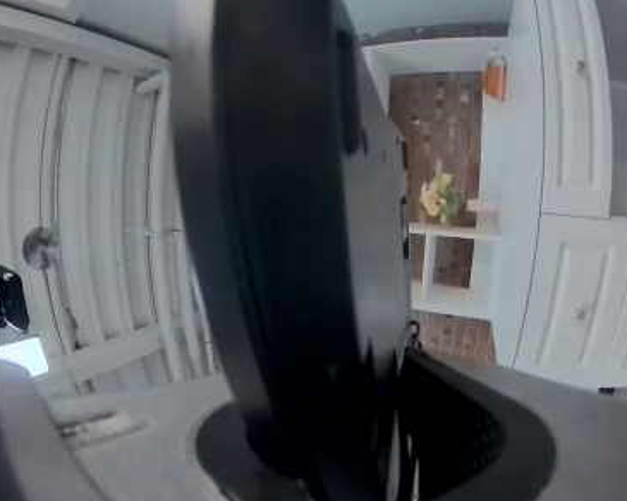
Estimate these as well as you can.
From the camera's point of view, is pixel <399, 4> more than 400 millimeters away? yes
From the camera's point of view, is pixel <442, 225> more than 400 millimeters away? yes
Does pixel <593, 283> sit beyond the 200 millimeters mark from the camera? yes
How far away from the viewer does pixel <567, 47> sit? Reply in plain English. It's roughly 251 millimeters from the lens.
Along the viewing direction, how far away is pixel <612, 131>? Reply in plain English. Estimated at 245 millimeters.
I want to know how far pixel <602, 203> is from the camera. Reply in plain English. It's roughly 287 millimeters from the lens.
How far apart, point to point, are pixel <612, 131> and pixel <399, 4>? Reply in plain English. I'd say 1106 millimeters.
